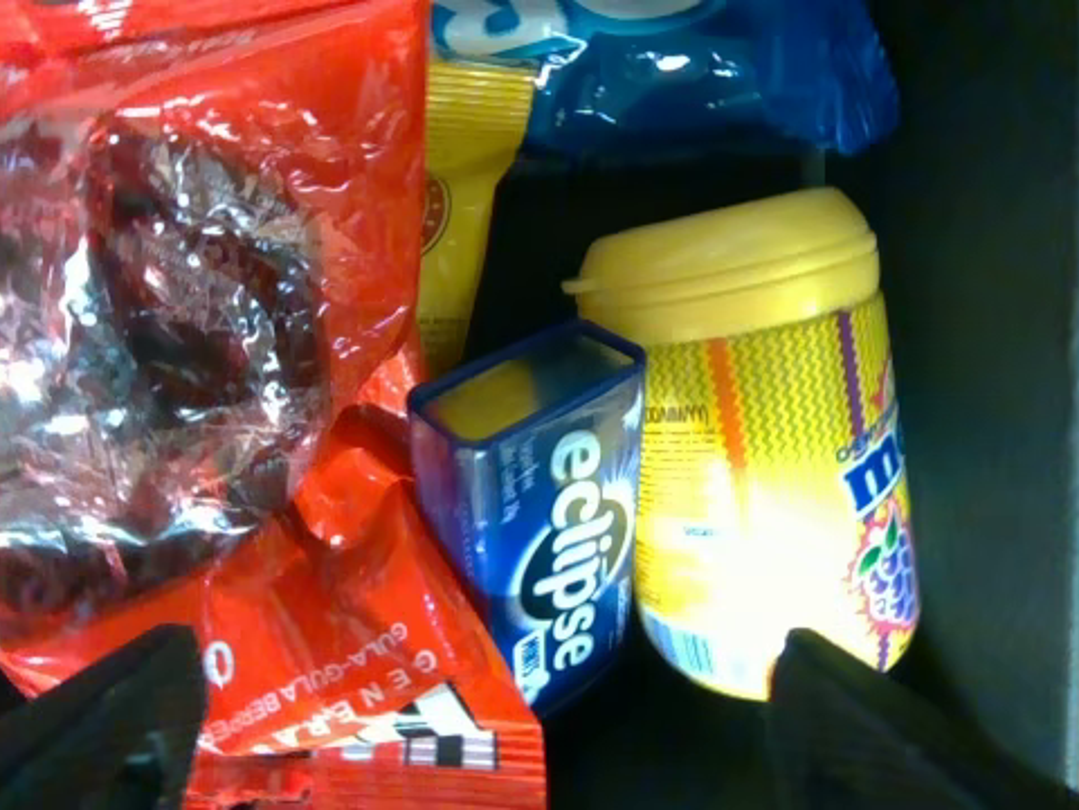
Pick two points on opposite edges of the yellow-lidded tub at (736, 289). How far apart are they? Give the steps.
Physical size ≈ 4.5 cm
Edges: (642, 476), (896, 418)
Apparent size = sqrt((896 - 642)^2 + (476 - 418)^2) = 261 px
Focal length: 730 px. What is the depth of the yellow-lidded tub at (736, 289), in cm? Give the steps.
Distance = focal length * physical size / apparent size = 730 * 4.5 / 261 = 12.6 cm
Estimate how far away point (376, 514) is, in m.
0.123
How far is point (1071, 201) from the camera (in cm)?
9.7
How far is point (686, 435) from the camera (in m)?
0.124
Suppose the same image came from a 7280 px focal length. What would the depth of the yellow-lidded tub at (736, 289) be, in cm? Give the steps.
Distance = focal length * physical size / apparent size = 7280 * 4.5 / 261 = 125.5 cm
